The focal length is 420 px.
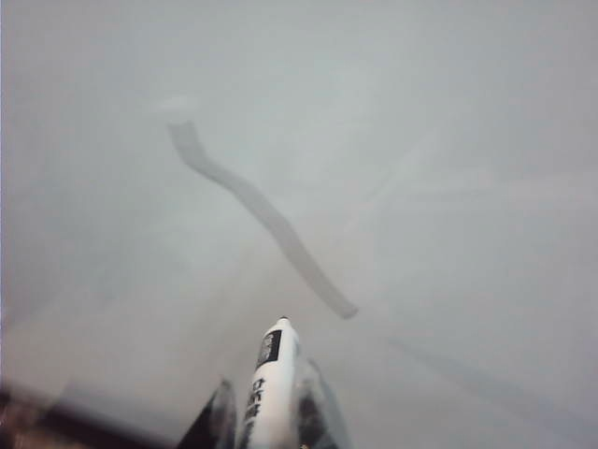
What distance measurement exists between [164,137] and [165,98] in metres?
0.050

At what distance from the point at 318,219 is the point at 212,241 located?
134 millimetres

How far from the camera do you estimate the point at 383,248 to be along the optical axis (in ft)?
1.608

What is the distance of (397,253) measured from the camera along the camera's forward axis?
48.7cm

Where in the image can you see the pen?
(272, 383)

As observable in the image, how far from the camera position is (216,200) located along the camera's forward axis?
0.533m

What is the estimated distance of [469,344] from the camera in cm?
45.4

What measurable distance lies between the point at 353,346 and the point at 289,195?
7.54 inches

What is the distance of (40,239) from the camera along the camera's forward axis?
54.4cm

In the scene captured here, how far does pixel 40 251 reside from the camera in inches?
21.42

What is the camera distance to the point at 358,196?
511mm

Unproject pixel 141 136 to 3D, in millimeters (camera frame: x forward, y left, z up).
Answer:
(551, 210, 112)

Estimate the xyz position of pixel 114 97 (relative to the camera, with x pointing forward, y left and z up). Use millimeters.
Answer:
(553, 246, 162)

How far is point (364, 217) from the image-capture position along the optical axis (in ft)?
1.650

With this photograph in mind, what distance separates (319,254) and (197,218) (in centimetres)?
16.0
